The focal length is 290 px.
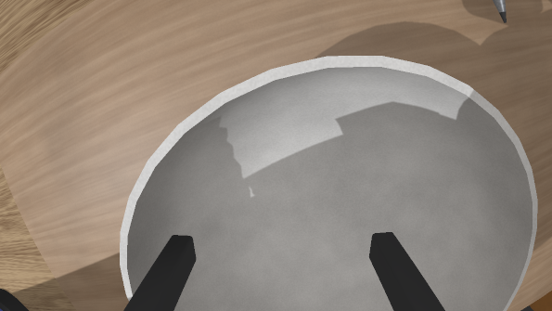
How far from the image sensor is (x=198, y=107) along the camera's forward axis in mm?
144

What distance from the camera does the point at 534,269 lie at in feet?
0.545

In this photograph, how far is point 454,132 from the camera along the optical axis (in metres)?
0.101

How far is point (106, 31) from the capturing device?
134mm

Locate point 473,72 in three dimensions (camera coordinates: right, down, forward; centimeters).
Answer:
(11.1, -4.7, 13.3)

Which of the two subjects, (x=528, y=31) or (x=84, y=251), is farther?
(x=84, y=251)

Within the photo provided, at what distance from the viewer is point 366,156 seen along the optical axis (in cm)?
14.0

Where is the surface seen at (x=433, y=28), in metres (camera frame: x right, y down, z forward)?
(0.084, -0.068, 0.129)

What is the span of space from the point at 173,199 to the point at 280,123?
0.053 meters

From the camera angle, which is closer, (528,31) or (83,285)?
(528,31)

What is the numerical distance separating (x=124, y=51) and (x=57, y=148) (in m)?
0.080

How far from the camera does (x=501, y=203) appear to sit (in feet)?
0.322

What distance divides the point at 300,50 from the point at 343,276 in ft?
0.424

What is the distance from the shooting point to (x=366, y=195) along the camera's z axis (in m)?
0.148

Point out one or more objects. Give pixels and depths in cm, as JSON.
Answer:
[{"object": "bowl", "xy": [332, 187], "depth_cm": 14.8}]

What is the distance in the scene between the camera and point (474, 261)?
0.384ft

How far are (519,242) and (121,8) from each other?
227mm
